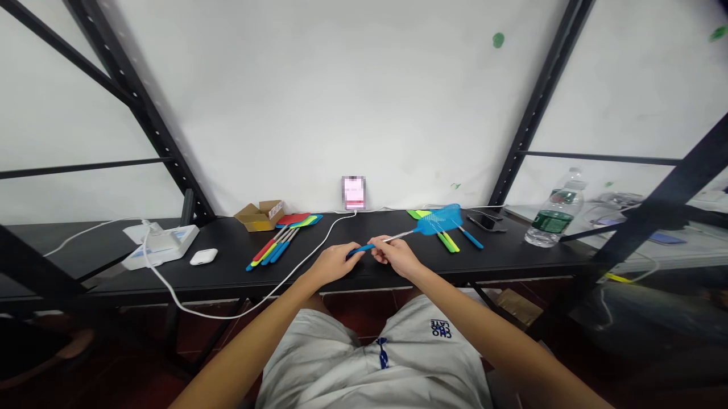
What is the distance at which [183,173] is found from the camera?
607mm

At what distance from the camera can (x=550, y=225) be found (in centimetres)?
45.3

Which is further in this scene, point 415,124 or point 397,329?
point 415,124

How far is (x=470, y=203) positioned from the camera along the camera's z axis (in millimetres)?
776

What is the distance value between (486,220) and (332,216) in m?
0.721

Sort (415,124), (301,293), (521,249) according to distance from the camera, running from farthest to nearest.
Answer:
1. (415,124)
2. (521,249)
3. (301,293)

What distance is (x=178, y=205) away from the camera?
743 millimetres

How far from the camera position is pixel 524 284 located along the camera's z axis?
116.8cm

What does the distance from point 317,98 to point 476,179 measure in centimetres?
68.6

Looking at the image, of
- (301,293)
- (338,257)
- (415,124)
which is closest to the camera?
(301,293)

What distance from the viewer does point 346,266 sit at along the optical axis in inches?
14.59

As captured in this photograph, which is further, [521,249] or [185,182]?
[185,182]

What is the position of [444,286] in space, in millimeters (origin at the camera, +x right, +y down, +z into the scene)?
(133, 189, 317)

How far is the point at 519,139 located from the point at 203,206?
1.200 metres

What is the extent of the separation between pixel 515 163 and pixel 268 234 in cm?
94.0

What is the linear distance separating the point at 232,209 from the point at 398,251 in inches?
28.31

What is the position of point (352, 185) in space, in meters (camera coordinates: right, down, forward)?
(-0.058, -0.102, 0.695)

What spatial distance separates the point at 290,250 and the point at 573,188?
28.48 inches

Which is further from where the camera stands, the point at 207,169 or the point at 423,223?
the point at 207,169

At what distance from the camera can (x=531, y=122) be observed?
59.5 centimetres

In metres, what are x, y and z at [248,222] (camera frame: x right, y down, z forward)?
(-0.376, 0.072, 0.571)

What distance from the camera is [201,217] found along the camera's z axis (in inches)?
26.94

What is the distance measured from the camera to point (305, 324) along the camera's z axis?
411mm
